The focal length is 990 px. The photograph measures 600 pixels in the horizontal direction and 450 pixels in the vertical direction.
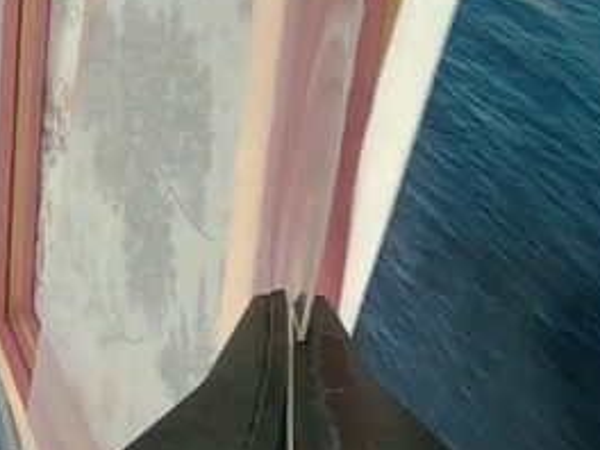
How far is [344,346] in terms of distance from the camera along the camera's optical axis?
118 mm

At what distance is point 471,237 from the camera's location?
152 millimetres

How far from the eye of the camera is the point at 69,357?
43.3 cm

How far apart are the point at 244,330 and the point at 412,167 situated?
54 millimetres

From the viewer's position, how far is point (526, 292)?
0.141m

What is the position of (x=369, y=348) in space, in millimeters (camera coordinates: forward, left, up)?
(180, -13, -22)

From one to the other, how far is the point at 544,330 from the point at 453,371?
0.024 metres

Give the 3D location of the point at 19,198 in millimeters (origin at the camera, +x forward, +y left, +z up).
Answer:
(495, 141, 13)

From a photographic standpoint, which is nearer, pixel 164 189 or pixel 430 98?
pixel 430 98

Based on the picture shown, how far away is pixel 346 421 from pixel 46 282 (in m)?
0.399

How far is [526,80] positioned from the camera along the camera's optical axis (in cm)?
14.0

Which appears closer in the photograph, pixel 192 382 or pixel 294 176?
pixel 294 176

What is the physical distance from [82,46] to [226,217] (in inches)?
6.95

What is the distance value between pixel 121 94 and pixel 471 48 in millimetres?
221

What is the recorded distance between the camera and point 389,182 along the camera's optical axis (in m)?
0.172

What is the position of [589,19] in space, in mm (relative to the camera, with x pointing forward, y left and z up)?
(128, -38, 27)

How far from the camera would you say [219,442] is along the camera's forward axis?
0.292 ft

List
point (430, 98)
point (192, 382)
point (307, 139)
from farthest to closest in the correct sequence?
point (192, 382), point (307, 139), point (430, 98)

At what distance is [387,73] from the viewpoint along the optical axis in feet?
0.568

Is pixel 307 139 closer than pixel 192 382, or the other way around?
pixel 307 139

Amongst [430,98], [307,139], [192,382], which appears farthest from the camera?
[192,382]

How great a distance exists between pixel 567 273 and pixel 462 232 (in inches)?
0.96

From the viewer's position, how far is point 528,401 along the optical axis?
0.141 metres
